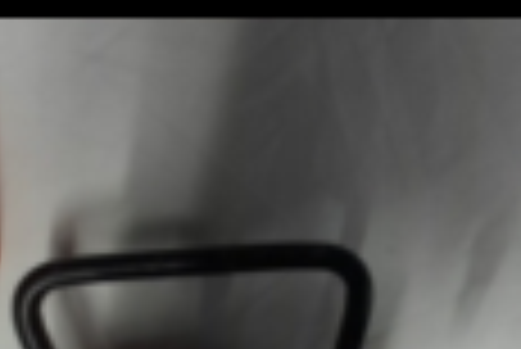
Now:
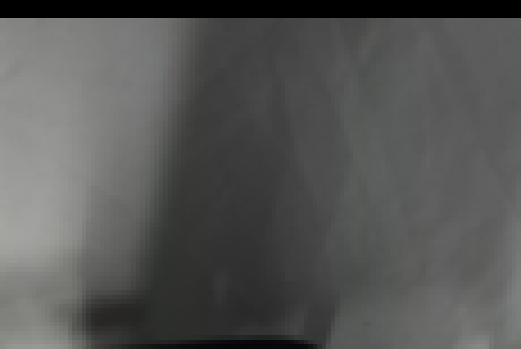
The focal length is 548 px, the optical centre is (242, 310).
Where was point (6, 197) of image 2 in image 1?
[106, 136]
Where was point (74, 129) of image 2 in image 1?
[162, 81]
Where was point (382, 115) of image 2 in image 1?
[403, 73]
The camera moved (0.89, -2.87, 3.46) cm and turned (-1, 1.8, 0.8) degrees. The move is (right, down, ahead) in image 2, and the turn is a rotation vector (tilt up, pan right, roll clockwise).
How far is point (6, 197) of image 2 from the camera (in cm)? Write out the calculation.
In image 1: (106, 136)
Lens distortion: small
Without the rotation = (106, 136) rotated by (1, -1.8, -0.8) degrees = (84, 126)
Disparity in x = 84 - 6 = 78 px
Pixels from centre = 84 - 242 = -158 px
Depth = (focal length × move right - pixels from centre × move ahead) / disparity = (548 × 0.89 - (-158) × 3.46) / 78 = (487.72 - (-546.68)) / 78 = 1034.4 / 78 = 13.3 cm
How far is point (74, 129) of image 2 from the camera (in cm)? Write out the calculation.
In image 1: (162, 81)
Lens distortion: small
Without the rotation = (162, 81) rotated by (1, -1.8, -0.8) degrees = (140, 70)
Disparity in x = 140 - 74 = 66 px
Pixels from centre = 140 - 242 = -102 px
Depth = (focal length × move right - pixels from centre × move ahead) / disparity = (548 × 0.89 - (-102) × 3.46) / 66 = (487.72 - (-352.92)) / 66 = 840.64 / 66 = 12.7 cm
